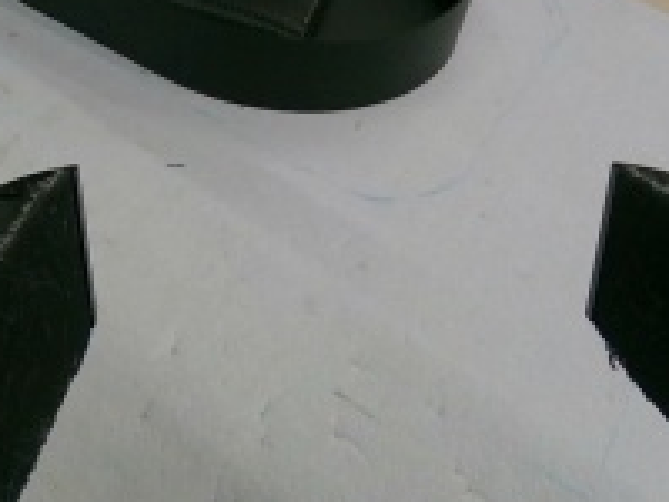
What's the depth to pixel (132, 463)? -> Roughly 16.2 cm from the viewpoint.
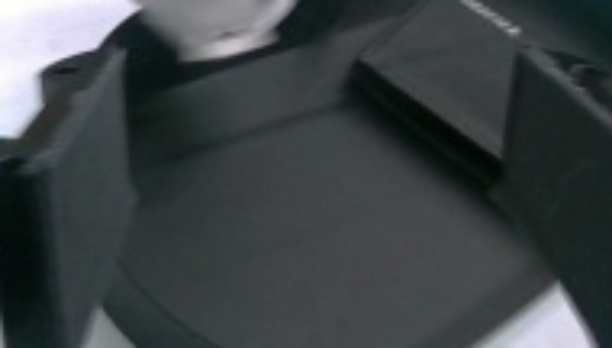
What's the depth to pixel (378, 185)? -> Roughly 26.5 cm from the viewpoint.
